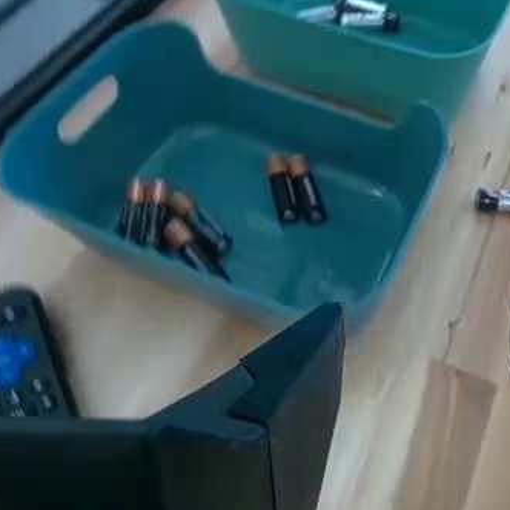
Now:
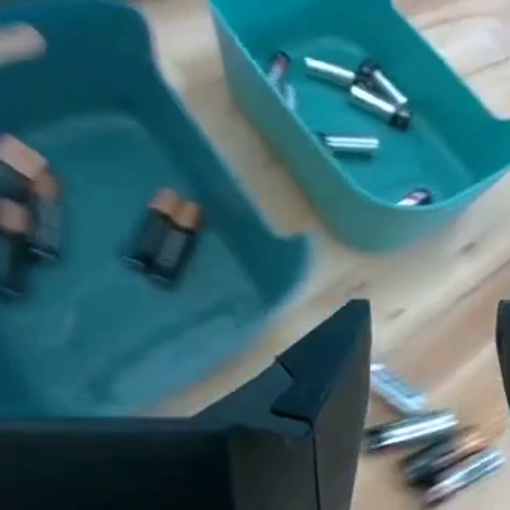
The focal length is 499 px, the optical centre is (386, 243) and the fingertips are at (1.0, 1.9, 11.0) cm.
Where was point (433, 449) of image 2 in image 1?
out of view
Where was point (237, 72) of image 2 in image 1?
[261, 34]
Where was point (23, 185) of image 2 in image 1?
[168, 205]
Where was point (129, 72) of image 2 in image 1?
[191, 82]
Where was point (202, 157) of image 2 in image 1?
[289, 111]
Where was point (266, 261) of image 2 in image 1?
[378, 163]
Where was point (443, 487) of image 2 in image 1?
out of view
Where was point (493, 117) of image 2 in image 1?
out of view
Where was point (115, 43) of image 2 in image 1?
[171, 60]
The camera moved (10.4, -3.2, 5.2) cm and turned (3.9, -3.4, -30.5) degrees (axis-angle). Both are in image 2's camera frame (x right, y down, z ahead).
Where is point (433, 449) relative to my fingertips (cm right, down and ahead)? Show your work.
Match in image 1: out of view, so can't triangulate
Depth ≈ 26.5 cm
Right of the camera = (x − centre x) × depth ÷ focal length = (433 − 386) × 26.5 ÷ 499 = 2.5 cm
Down from the camera = (y − centre y) × depth ÷ focal length = (449 − 243) × 26.5 ÷ 499 = 10.9 cm
From the fingertips = (right, down, depth) − fingertips = (2.5, 10.9, 26.5) − (1.0, 1.9, 11.0) = (1.5, 9.0, 15.5) cm
Would the fingertips close on that exact spot? no
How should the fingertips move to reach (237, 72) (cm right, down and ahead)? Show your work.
Match in image 1: (261, 34)
Lens distortion: small
With the camera's turn undone = (261, 34) rotated by (-3.9, 3.4, 30.5) degrees = (404, 47)
Disparity in x = 404 − 237 = 167 px
Pixels from centre = 404 − 386 = 18 px
Depth = (focal length × move right − pixels from centre × move ahead) ÷ disparity = (499 × 10.4 − 18 × 5.2) ÷ 167 = (5189.6 − 93.6) ÷ 167 = 5096 ÷ 167 = 30.5 cm
Right of the camera = (x − centre x) × depth ÷ focal length = (237 − 386) × 30.5 ÷ 499 = -9.1 cm
Down from the camera = (y − centre y) × depth ÷ focal length = (72 − 243) × 30.5 ÷ 499 = -10.5 cm
From the fingertips = (right, down, depth) − fingertips = (-9.1, -10.5, 30.5) − (1.0, 1.9, 11.0) = (-10.1, -12.4, 19.5) cm
Would the fingertips close on that exact spot? no
